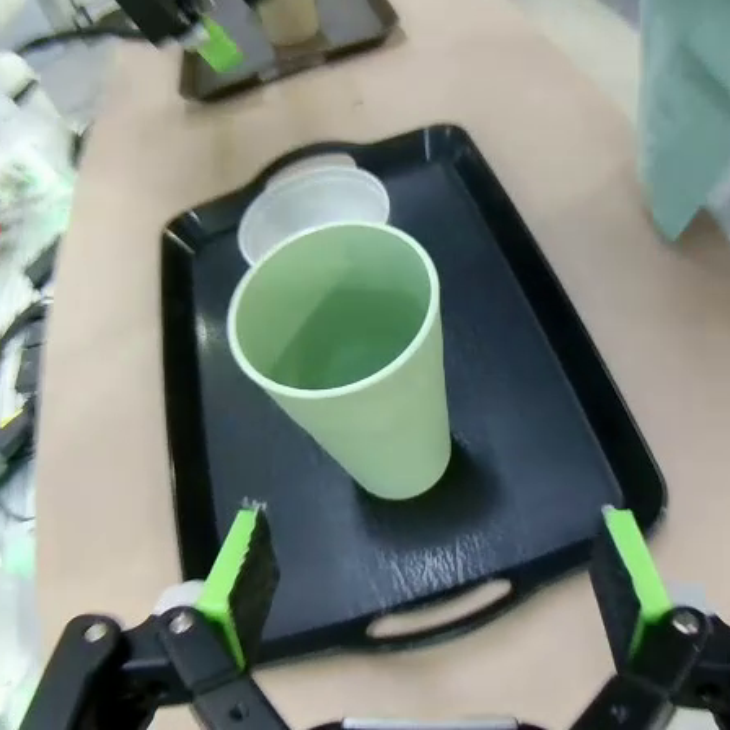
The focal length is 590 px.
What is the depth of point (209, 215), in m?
0.500
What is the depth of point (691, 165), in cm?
35.2
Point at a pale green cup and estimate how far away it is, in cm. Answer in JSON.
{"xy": [333, 321], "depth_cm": 29.7}
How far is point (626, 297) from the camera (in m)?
0.413
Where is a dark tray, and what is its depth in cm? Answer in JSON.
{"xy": [551, 448], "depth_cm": 36.0}
